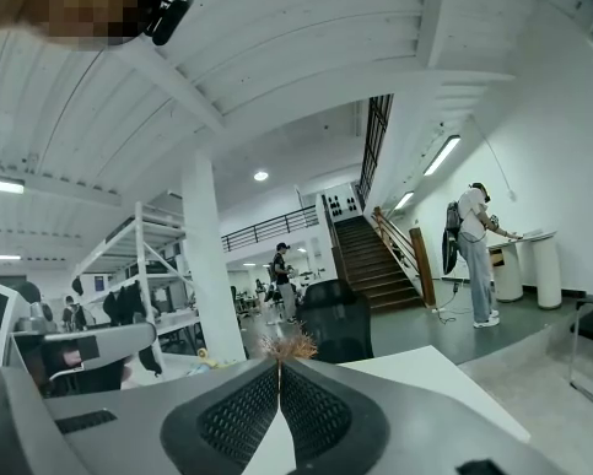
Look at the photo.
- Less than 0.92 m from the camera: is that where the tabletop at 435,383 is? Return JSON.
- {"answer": true}
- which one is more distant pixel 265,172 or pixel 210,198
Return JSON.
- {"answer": "pixel 265,172"}
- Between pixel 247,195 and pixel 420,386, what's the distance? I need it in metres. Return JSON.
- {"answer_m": 7.11}
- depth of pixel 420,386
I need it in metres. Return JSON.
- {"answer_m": 0.43}
